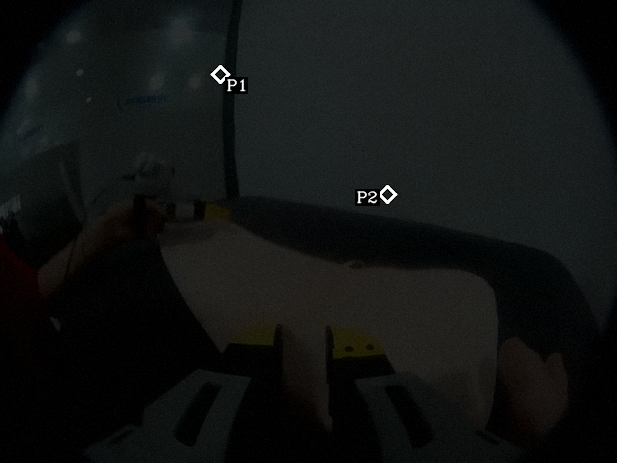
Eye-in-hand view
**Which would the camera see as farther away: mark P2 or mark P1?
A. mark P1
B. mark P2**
A.

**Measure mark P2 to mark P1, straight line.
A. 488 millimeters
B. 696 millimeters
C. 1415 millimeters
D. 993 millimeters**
D.

